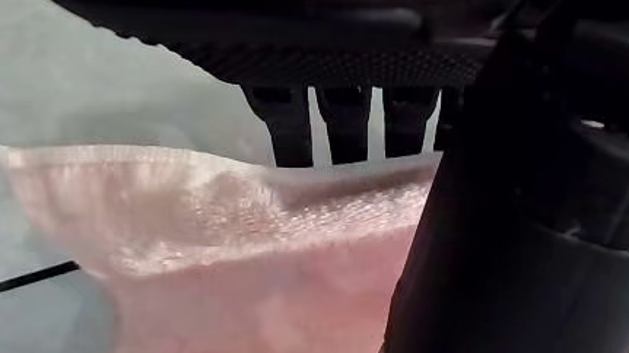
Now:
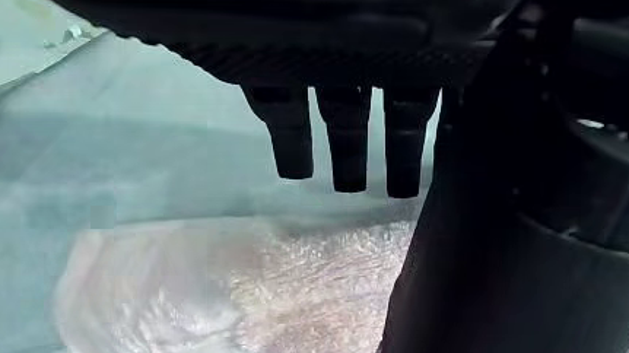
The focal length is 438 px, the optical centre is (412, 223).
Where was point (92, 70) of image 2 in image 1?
out of view
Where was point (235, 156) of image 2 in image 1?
hidden
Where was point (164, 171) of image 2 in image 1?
hidden
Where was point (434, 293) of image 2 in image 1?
on the gripper
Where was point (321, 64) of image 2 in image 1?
on the gripper
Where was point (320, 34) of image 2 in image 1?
on the gripper
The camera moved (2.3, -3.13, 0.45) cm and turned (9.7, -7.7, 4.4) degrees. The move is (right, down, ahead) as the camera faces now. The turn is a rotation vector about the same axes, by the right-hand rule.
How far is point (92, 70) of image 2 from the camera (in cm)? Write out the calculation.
Same point in image 1: out of view, so can't triangulate
Depth by eye: about 26.0 cm
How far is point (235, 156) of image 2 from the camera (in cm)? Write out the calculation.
Same point in image 1: hidden, so can't triangulate
Depth by eye: about 23.7 cm
